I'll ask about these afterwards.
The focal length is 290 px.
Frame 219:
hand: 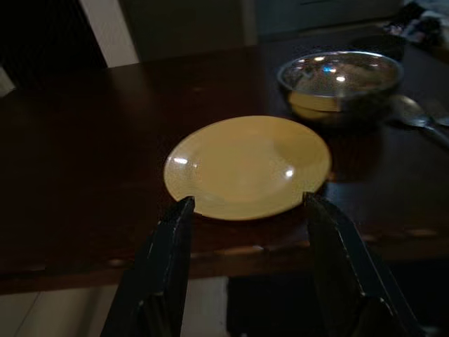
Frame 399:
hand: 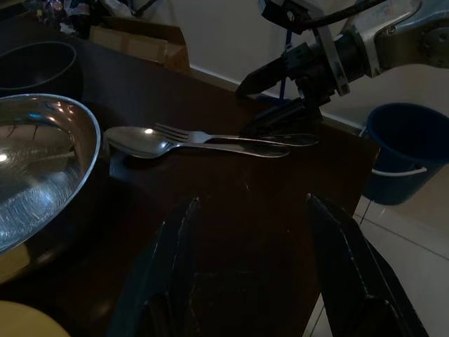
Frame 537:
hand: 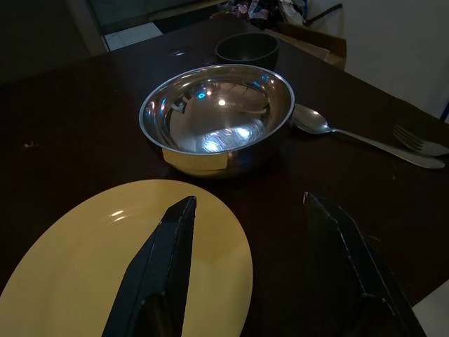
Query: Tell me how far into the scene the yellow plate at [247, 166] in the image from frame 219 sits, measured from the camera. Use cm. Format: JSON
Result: {"result_cm": 37.7}
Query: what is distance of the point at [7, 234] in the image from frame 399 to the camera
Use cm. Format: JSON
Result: {"result_cm": 20.4}
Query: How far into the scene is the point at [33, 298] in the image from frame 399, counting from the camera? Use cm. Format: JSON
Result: {"result_cm": 19.9}
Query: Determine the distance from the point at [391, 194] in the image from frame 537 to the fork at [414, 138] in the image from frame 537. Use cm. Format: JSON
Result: {"result_cm": 9.2}
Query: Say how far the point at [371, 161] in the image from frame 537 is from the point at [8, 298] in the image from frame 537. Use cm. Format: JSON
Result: {"result_cm": 36.8}
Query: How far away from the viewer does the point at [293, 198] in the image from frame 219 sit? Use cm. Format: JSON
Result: {"result_cm": 30.8}
